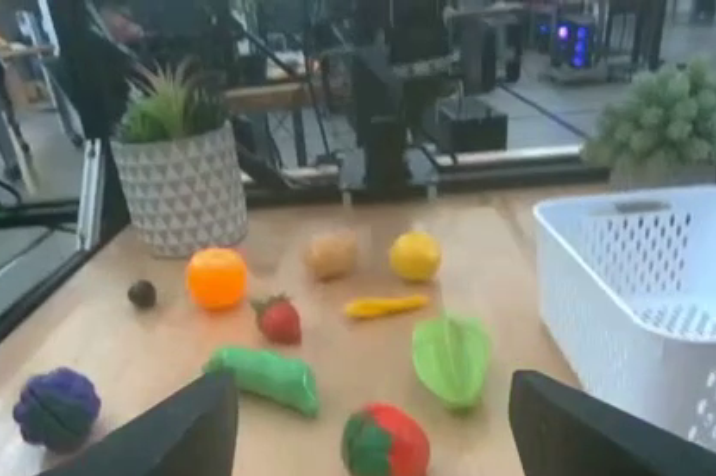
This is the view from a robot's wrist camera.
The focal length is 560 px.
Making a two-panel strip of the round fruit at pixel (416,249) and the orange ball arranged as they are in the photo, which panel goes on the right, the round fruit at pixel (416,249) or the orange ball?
The round fruit
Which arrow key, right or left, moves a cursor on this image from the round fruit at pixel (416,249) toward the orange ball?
Left
